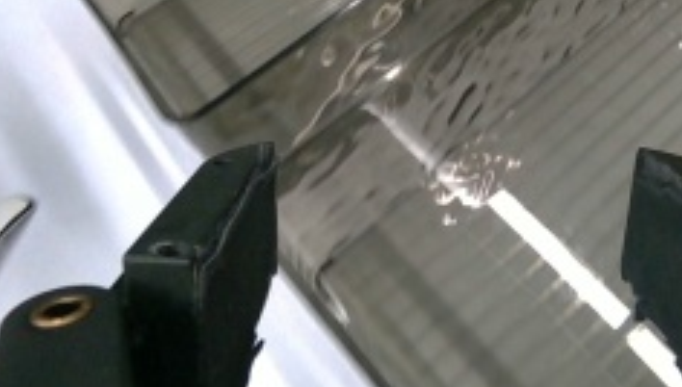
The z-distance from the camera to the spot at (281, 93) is 22.2 centimetres.
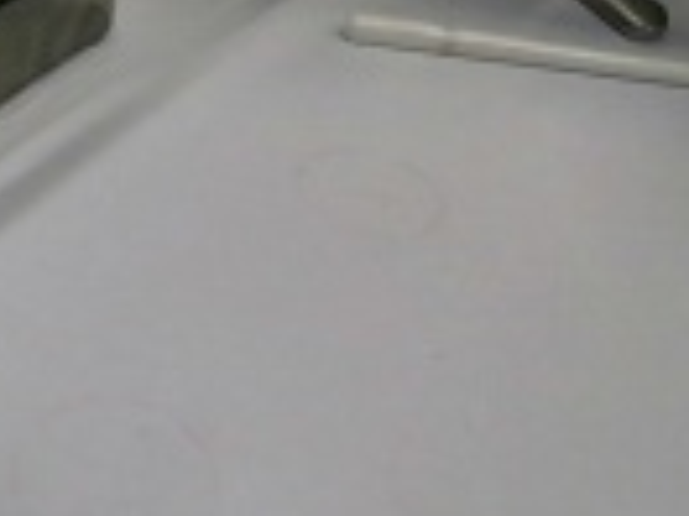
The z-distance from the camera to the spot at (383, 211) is 30.1 centimetres.
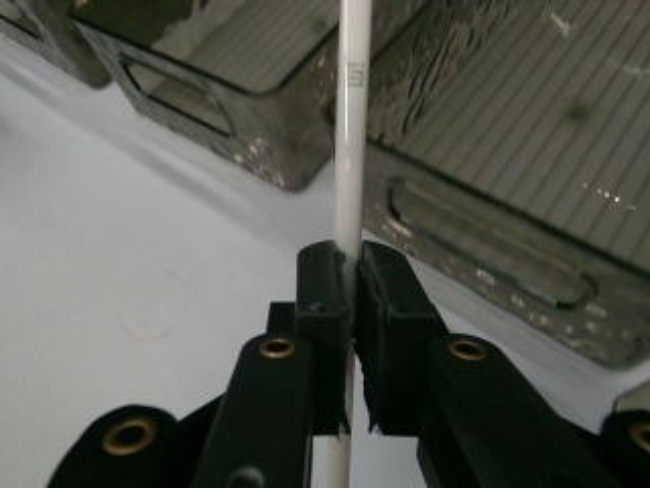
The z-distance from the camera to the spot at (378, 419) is 7.7 centimetres.
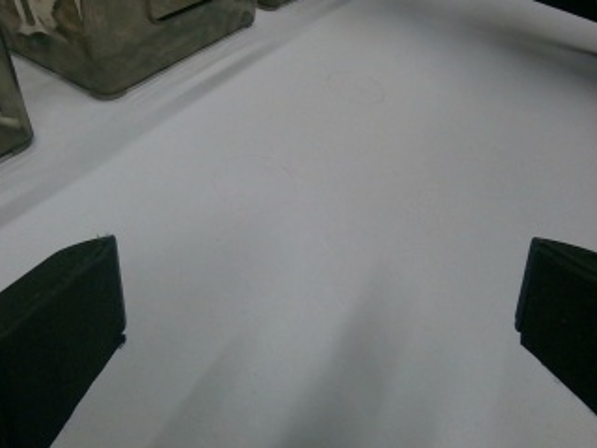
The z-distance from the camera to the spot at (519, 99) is 30.9 centimetres.
